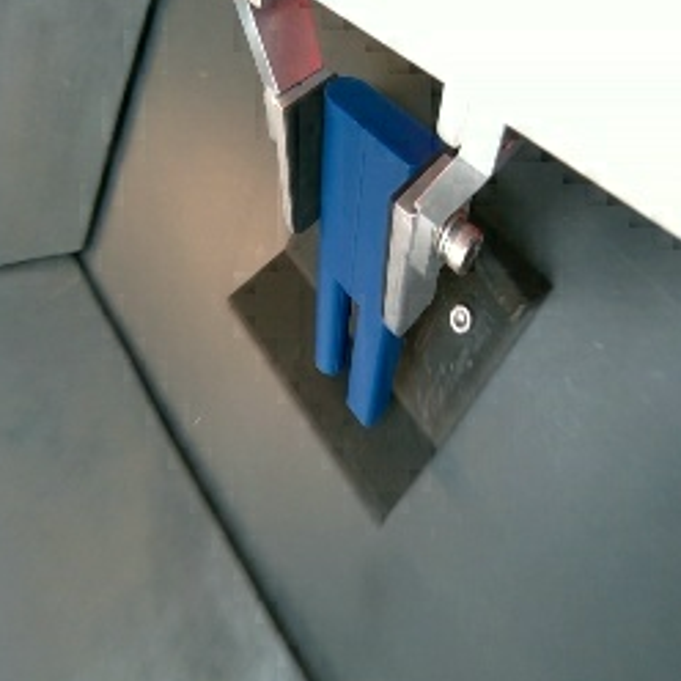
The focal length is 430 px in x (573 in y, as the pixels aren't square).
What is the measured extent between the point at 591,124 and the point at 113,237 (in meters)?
0.361

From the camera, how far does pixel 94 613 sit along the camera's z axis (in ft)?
0.904

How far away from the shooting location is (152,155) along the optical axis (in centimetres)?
31.1

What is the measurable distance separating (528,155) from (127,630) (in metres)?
0.310

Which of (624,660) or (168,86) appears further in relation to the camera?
(168,86)

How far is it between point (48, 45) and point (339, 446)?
293 millimetres

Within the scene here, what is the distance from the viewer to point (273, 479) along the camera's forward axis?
0.911ft

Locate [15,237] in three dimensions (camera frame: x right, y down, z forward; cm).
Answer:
(-27.2, -6.5, 35.2)

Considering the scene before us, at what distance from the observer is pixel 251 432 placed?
28.4cm

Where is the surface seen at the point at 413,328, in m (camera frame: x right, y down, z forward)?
(0.036, -0.005, 0.211)

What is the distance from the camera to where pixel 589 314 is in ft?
0.584

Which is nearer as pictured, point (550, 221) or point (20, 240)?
point (550, 221)

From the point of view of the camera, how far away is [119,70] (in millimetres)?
303

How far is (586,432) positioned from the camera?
18.2 cm

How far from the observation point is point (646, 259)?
0.166 meters

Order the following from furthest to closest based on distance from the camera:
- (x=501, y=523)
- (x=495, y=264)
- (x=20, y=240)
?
(x=20, y=240) → (x=501, y=523) → (x=495, y=264)

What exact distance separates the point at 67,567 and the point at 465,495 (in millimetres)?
263

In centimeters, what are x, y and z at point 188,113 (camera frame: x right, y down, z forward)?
(-10.4, -11.6, 28.8)

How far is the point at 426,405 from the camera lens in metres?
0.211

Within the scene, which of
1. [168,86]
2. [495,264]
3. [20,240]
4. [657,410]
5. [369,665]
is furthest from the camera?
[20,240]

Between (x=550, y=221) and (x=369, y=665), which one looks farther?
(x=369, y=665)

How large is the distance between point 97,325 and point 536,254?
32.9cm

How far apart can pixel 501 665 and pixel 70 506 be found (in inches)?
11.24
